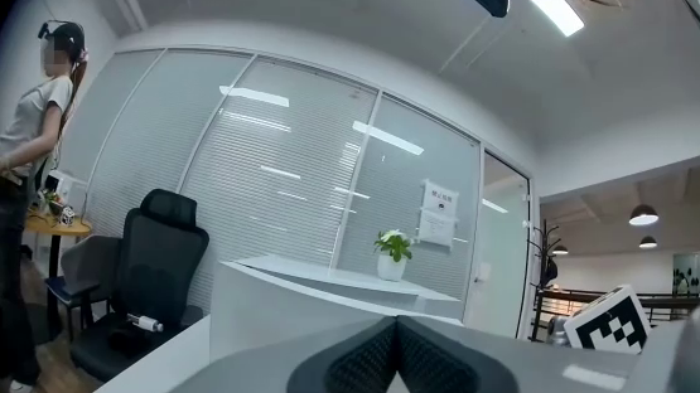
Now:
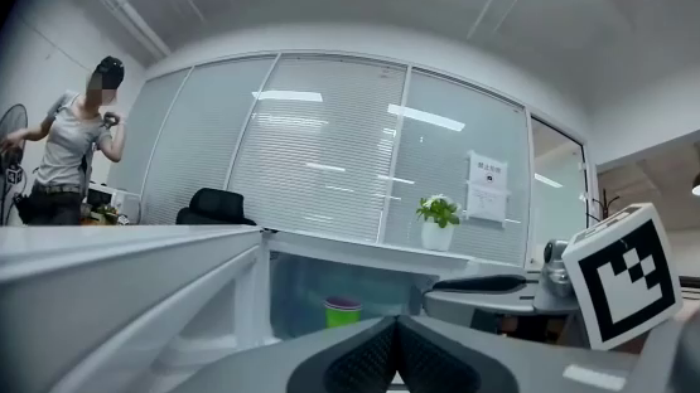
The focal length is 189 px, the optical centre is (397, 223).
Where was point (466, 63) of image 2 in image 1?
[435, 93]
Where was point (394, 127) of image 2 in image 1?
[358, 144]
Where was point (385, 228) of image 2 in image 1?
[341, 242]
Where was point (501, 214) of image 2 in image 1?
[449, 239]
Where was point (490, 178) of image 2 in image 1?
[441, 205]
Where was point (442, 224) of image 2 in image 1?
[396, 258]
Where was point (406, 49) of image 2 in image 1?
[382, 70]
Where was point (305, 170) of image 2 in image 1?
[265, 175]
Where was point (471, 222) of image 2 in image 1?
[421, 245]
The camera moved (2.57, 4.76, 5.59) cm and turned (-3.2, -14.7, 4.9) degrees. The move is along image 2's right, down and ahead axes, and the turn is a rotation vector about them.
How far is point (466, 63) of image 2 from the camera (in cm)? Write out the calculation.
Match in image 1: (435, 93)
Lens distortion: too large to triangulate
Depth by eye: about 134.8 cm
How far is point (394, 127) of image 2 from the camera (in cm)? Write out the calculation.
Match in image 1: (358, 144)
Lens distortion: small
With the camera's turn undone = (358, 144) rotated by (3.2, 14.7, -4.9) degrees = (400, 135)
Parallax in y = 135 - 127 = 8 px, too small to triangulate
Depth by eye: about 120.3 cm
